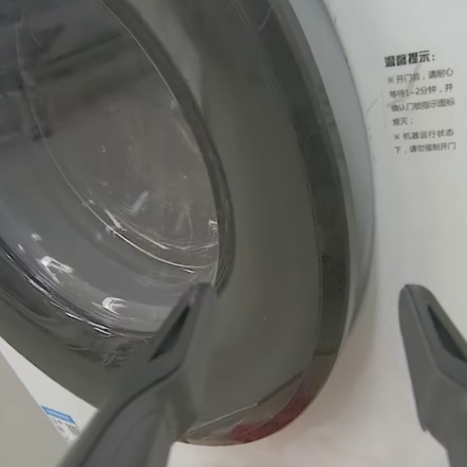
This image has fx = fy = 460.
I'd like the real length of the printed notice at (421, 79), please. Roughly 0.052 metres.
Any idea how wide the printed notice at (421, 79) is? 0.033 metres wide.
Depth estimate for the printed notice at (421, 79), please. Around 0.222 metres.
